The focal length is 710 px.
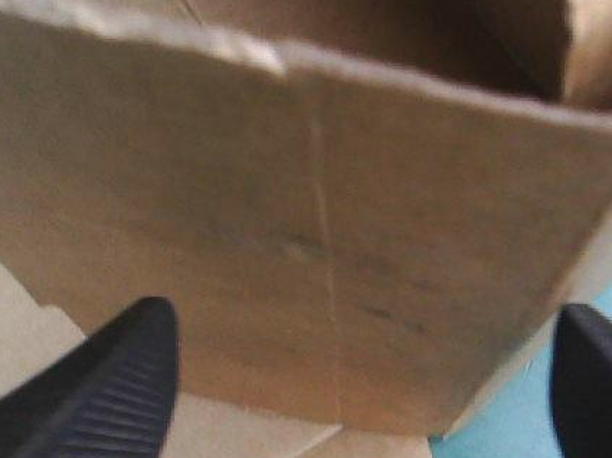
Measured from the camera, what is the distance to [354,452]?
0.744 feet

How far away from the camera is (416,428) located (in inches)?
8.34

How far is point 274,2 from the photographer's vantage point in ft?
0.948

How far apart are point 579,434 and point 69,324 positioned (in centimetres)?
18.5

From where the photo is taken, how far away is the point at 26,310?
0.828 feet

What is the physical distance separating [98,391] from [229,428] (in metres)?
0.145

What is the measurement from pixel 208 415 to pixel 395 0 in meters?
0.173

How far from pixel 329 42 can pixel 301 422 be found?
0.144 meters

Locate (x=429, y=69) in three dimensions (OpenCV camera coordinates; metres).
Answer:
(0.048, -0.062, 0.271)

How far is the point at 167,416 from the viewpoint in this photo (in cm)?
12.3

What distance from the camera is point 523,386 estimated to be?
0.231m

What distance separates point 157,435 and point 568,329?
0.219 feet

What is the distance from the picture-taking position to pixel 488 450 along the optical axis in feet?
0.739

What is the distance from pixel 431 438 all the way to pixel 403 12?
0.533 feet

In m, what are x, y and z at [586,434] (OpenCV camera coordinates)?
(0.042, 0.030, 0.107)

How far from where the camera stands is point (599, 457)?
10.2cm

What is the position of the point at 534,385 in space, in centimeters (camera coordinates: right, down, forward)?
(7.4, 5.0, 23.1)

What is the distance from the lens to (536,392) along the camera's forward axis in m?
0.230
